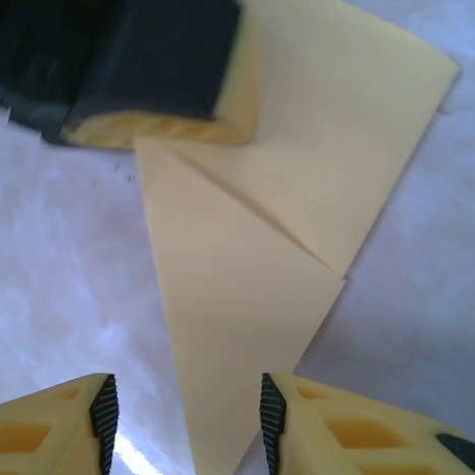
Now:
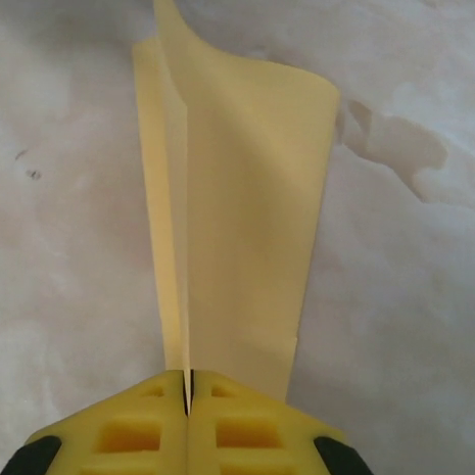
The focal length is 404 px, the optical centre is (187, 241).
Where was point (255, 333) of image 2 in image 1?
[320, 254]
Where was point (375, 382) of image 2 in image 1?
[426, 271]
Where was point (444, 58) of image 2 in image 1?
out of view
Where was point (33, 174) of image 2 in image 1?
[128, 178]
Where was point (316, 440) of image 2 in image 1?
on the gripper
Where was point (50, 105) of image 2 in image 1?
hidden
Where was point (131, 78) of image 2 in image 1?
hidden
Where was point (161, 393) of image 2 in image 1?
on the gripper
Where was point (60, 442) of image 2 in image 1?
on the gripper
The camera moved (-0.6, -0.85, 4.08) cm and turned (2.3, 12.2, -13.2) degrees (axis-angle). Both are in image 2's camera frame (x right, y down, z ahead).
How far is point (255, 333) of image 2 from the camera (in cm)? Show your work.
Match in image 1: (320, 254)
Lens distortion: small
Corrected for the turn = (320, 254) rotated by (-2.3, -12.2, 13.2) degrees = (223, 288)
Shift in y = 288 - 333 = -45 px
Pixels from centre = 288 - 241 = 47 px
Depth = (focal length * move down - pixels from centre * move ahead) / shift = (404 * (-0.85) - 47 * 4.08) / (-45) = (-343.4 - 191.76) / (-45) = -535.16 / (-45) = 11.9 cm
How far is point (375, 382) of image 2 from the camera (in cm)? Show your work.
Match in image 1: (426, 271)
Lens distortion: small
Corrected for the turn = (426, 271) rotated by (-2.3, -12.2, 13.2) degrees = (310, 324)
Shift in x = 310 - 375 = -65 px
Pixels from centre = 310 - 187 = 123 px
Depth = (focal length * move right - pixels from centre * move ahead) / shift = (404 * (-0.6) - 123 * 4.08) / (-65) = (-242.4 - 501.84) / (-65) = -744.24 / (-65) = 11.4 cm
